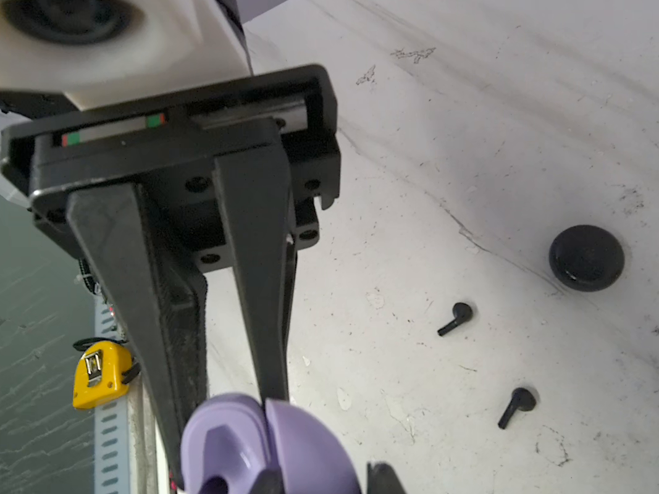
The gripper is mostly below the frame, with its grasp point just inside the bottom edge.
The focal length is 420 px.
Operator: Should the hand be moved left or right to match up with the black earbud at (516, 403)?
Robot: right
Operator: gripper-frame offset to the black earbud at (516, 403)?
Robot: right: 14.4 cm; down: 14.1 cm; forward: 15.8 cm
